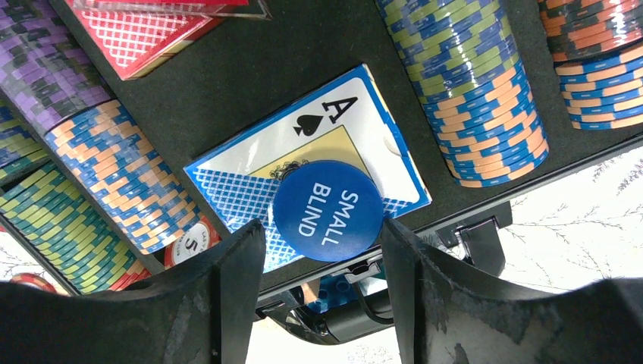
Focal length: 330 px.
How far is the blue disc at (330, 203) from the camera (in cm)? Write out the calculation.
True size ≈ 4.5 cm
Edges: (312, 259), (344, 162)
Size in pixels = √((344 - 312)² + (259 - 162)²) = 102 px
Distance from the camera = focal length × true size / size in pixels = 330 × 4.5 / 102 = 14.6 cm
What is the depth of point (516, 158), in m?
0.124
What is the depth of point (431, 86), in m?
0.123
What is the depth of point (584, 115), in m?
0.127
